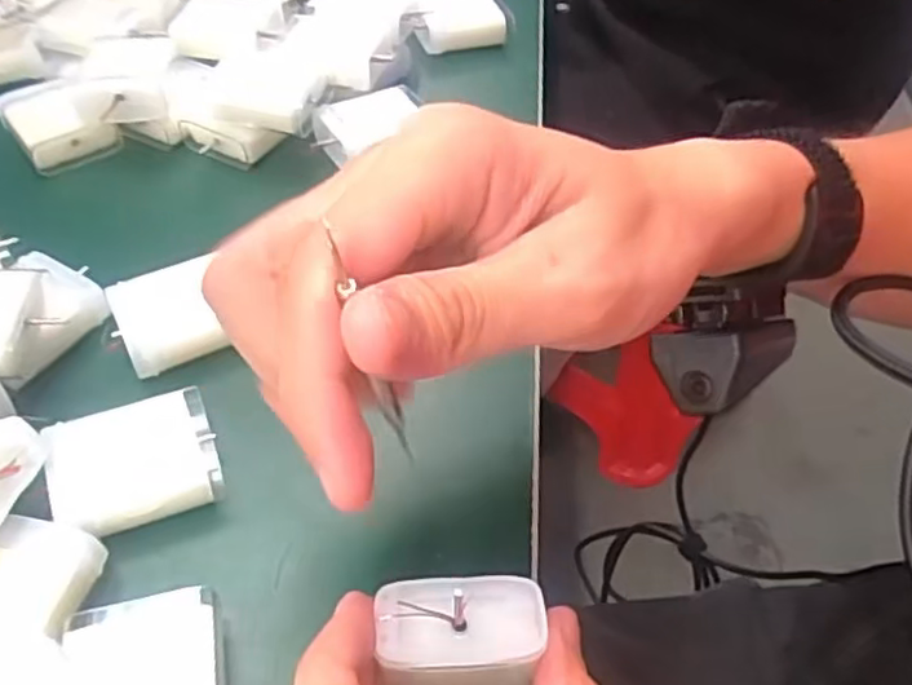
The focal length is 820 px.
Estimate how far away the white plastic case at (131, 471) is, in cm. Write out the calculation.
Endpoints: (47, 488), (216, 442)
True size ≈ 5.7 cm
Size in pixels = √((216 - 47)² + (488 - 442)²) = 175 px
Distance from the camera = focal length · true size / size in pixels = 820 · 5.7 / 175 = 26.7 cm
